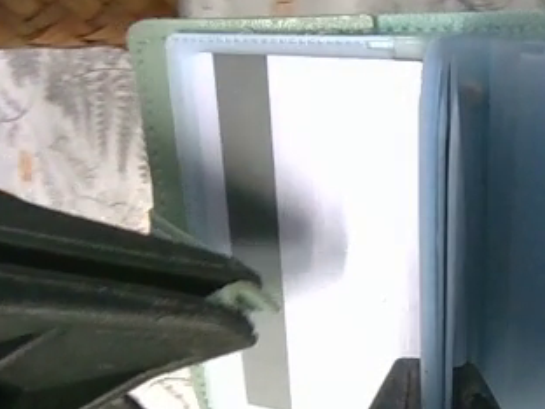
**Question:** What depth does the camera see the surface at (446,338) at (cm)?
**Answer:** 11.2cm

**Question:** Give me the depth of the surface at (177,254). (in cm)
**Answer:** 16.2cm

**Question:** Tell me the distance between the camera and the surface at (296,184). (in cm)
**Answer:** 16.7cm

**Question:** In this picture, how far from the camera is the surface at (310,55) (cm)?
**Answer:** 15.6cm

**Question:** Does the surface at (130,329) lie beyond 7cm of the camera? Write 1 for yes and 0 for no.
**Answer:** 1

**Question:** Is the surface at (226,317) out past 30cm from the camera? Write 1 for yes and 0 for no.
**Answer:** 0

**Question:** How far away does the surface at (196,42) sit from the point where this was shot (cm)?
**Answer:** 16.9cm

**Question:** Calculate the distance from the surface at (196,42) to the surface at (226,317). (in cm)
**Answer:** 5.8cm

